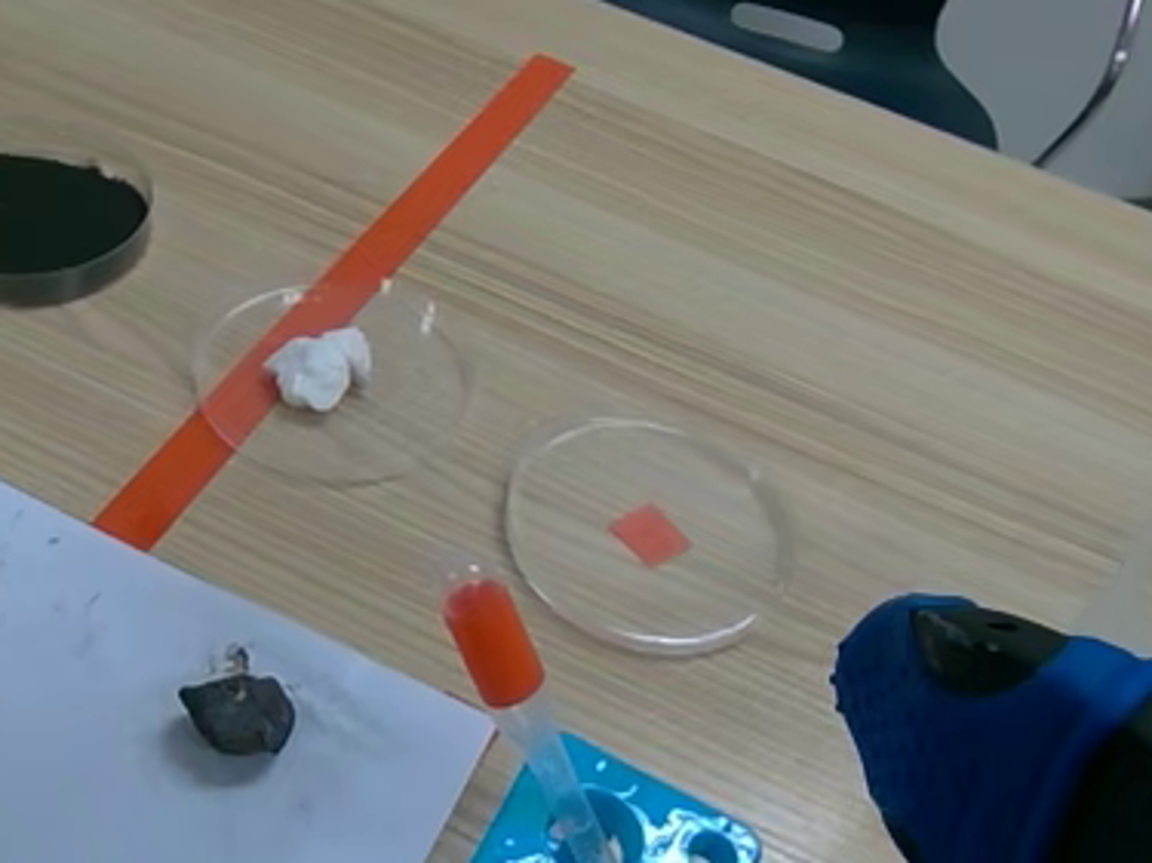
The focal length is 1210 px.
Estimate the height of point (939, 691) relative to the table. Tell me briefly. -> Relative to the table, the height of point (939, 691) is 20.6 cm.
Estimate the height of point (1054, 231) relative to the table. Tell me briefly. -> Point (1054, 231) is 0.0 cm above the table.
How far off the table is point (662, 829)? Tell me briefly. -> Point (662, 829) is 7.2 cm above the table.
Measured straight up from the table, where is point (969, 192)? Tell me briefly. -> Point (969, 192) is 0.0 cm above the table.
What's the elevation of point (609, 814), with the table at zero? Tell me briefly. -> Measured up from the table, point (609, 814) is at 7.1 cm.
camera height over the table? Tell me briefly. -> The lens's height over the table is 28.5 cm.
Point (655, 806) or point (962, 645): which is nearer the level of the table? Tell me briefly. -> Of point (655, 806) and point (962, 645), point (655, 806) is lower.
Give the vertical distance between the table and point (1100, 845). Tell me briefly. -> Point (1100, 845) is 21.3 cm above the table.
